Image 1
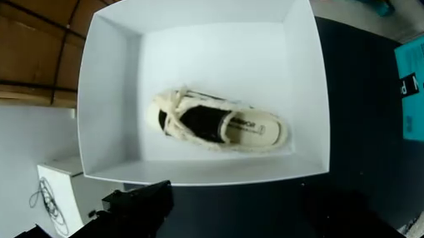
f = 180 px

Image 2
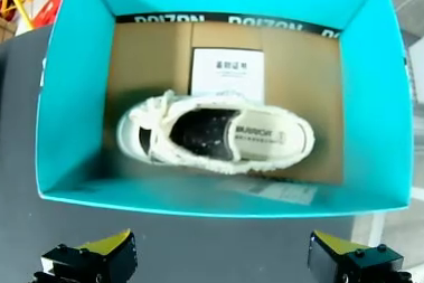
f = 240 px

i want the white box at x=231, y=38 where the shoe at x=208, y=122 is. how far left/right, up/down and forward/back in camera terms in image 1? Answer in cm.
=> Left 3.2 centimeters, down 17.7 centimeters, back 6.1 centimeters
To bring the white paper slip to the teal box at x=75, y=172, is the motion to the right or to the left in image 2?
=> Left
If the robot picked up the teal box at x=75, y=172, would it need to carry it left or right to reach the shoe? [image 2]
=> Right
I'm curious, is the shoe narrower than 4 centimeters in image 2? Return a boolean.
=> False
